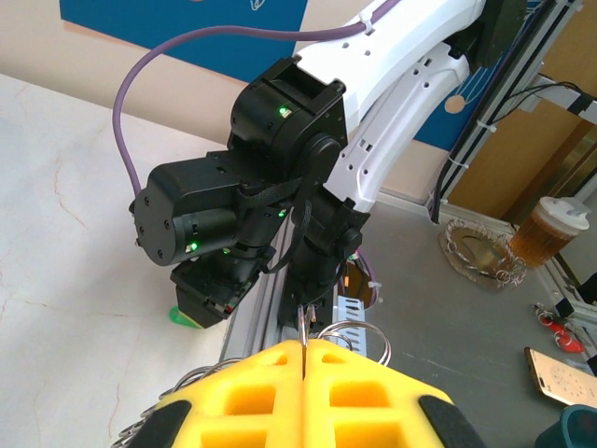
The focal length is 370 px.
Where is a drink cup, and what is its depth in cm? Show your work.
Pixel: (550, 229)
Edge pixels: (533, 210), (562, 246)
Span in the image = sqrt((562 - 533)^2 + (246 - 210)^2) = 46 px
Physical span: about 8.4 cm
Distance from the camera = focal length * physical span / span in the image = 370 * 8.4 / 46 = 67.6 cm
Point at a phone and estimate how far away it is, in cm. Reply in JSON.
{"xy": [560, 373], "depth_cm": 51.5}
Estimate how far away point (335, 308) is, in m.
0.50
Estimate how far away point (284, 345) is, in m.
0.09
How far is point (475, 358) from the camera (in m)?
0.51
